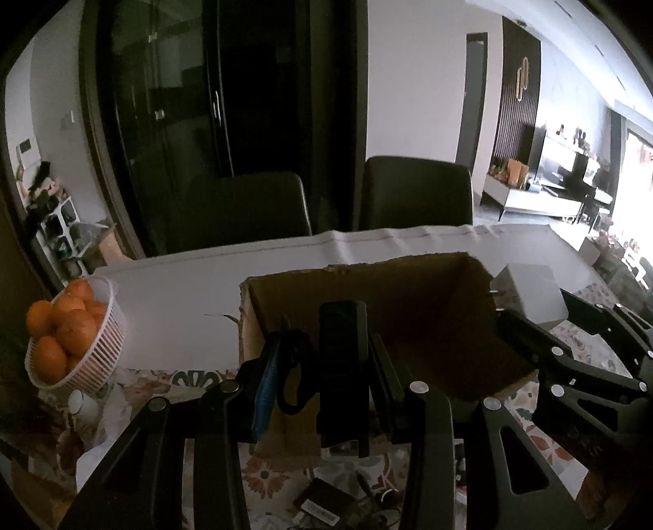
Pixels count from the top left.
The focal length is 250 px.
depth from camera for point (x=230, y=245)
A rough figure will do.
0.52 m
How far off is point (x=489, y=99) from whoever took this picture? A rough figure will do.
1.72 m
I'd like the distance from the camera to point (x=300, y=73). A rough figure will do.
1.03 m
the depth at point (x=496, y=194)? A rough figure will do.
2.05 m
In three-dimensional space, how far apart are point (x=230, y=245) and point (x=394, y=221)? A rough figure will do.
0.47 m
Which object lies further away from the lens, point (x=394, y=221) or point (x=165, y=320)?
point (x=394, y=221)
Give me the range from the camera to point (x=199, y=78). A rough figure will do.
0.86 m
